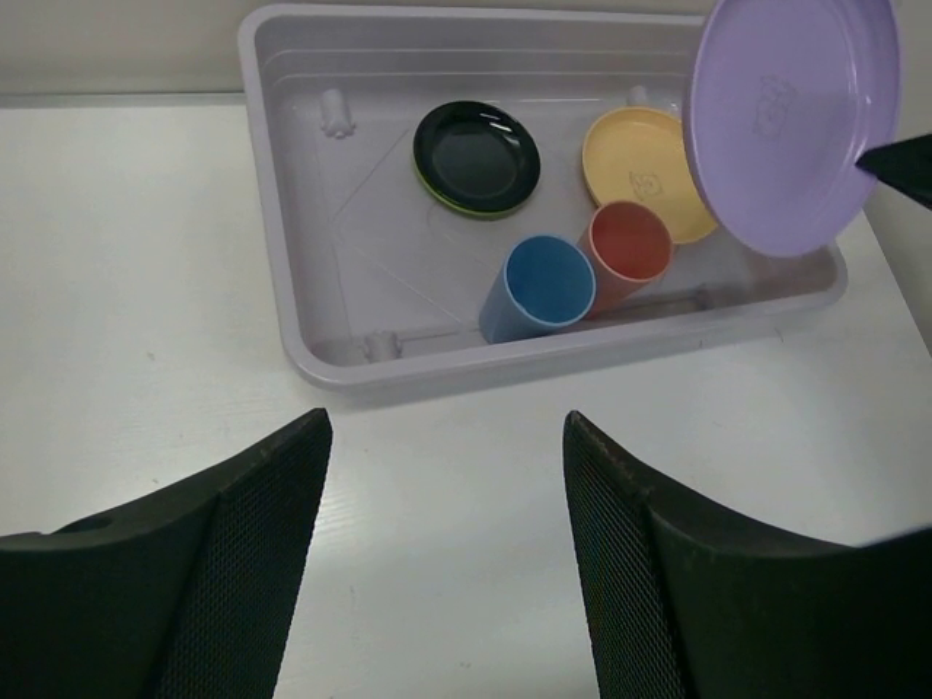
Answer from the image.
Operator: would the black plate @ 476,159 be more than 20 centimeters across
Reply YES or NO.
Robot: NO
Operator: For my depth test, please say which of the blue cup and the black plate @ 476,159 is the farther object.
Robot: the black plate
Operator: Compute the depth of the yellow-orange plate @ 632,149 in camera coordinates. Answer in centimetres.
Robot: 74.0 centimeters
